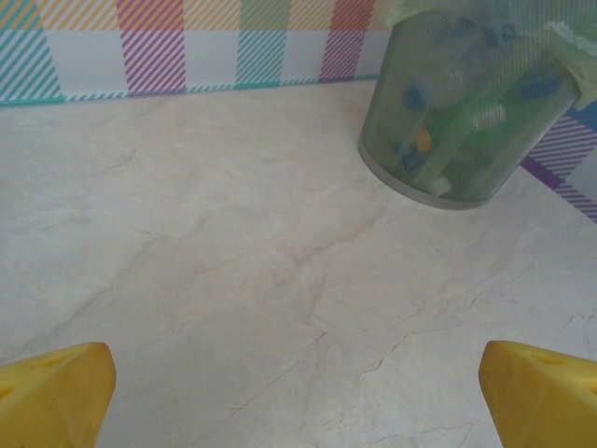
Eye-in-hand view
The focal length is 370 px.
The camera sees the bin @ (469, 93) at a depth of 38 centimeters.
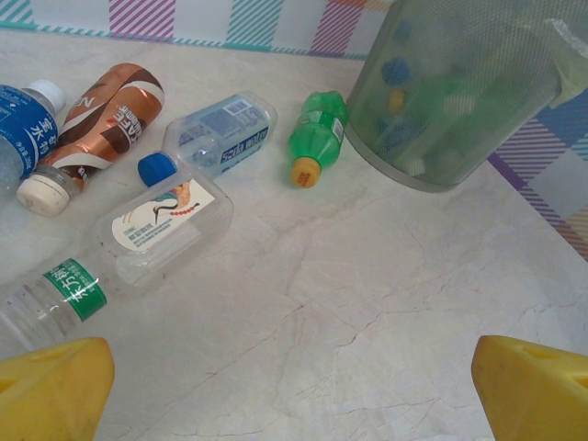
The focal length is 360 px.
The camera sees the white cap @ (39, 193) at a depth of 27 centimeters.
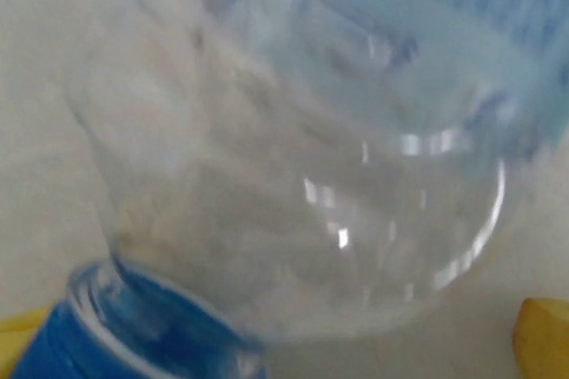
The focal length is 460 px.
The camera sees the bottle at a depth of 10 centimeters.
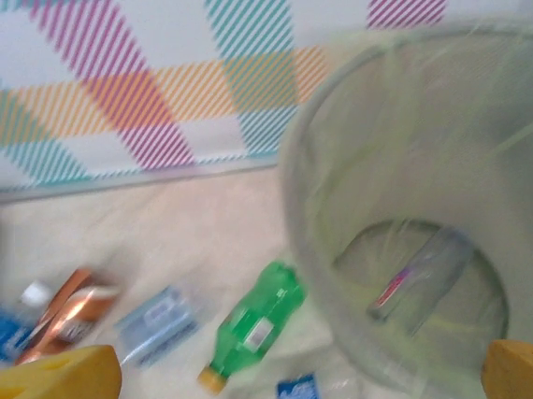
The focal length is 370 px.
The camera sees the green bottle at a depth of 40 centimeters.
